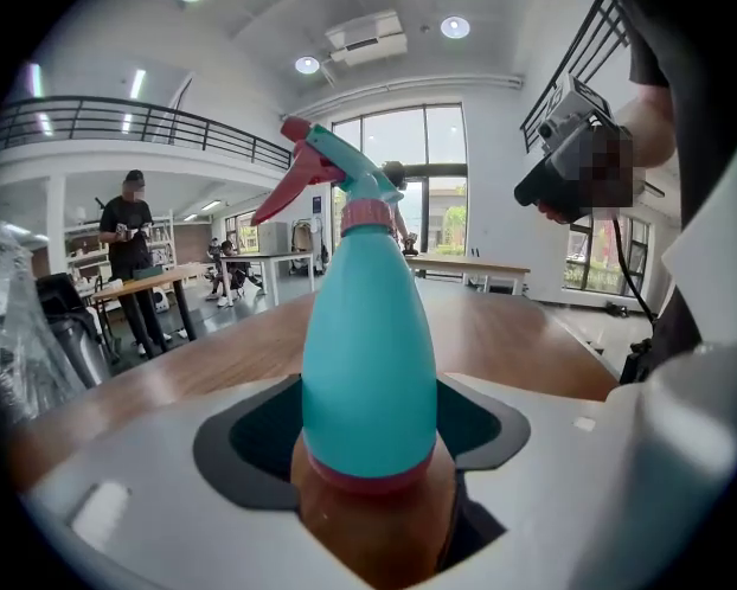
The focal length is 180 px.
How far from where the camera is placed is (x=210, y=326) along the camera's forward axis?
170.4 centimetres

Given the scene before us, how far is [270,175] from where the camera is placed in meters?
3.386

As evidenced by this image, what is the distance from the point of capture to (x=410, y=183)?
3588 millimetres

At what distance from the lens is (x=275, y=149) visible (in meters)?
3.481

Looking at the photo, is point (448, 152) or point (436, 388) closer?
point (436, 388)

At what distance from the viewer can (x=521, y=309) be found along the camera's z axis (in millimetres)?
352

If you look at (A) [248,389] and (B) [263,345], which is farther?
(B) [263,345]

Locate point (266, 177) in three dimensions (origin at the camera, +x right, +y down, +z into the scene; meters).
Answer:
(-2.370, -2.703, 3.328)

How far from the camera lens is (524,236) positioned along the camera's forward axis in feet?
9.257

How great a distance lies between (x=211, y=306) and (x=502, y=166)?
19.211 feet

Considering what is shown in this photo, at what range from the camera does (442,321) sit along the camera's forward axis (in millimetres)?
311

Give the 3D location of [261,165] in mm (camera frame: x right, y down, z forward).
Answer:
(-2586, -3100, 3327)

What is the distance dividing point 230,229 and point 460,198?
23.175ft

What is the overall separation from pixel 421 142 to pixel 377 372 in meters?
4.823

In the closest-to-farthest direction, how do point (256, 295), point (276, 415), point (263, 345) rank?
point (276, 415) < point (263, 345) < point (256, 295)

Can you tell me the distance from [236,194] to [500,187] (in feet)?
20.918

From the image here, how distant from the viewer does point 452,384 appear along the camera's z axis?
0.290 ft

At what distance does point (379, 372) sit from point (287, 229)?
17.978 ft

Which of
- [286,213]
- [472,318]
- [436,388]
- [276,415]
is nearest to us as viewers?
[276,415]

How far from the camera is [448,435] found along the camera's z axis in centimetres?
8.3

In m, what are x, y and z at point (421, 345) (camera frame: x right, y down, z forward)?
(0.029, 0.028, 0.094)

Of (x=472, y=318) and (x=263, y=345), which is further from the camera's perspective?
(x=472, y=318)

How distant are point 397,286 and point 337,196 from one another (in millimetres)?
5014
